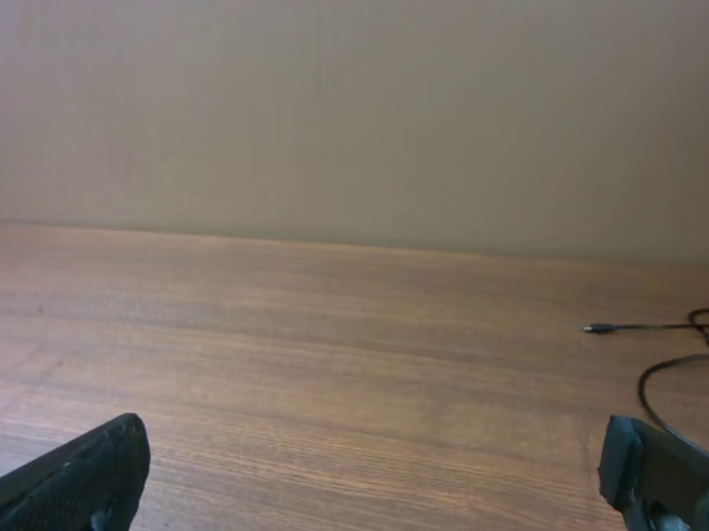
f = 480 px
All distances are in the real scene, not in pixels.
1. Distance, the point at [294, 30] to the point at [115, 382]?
approx. 42.9 cm
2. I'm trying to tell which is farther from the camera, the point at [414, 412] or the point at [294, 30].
the point at [294, 30]
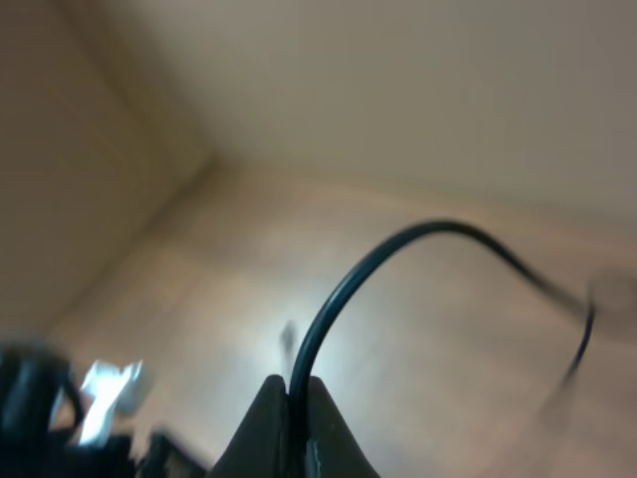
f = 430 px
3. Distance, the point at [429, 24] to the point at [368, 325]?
approx. 39.9 cm
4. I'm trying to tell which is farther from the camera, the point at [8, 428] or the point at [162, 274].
the point at [162, 274]
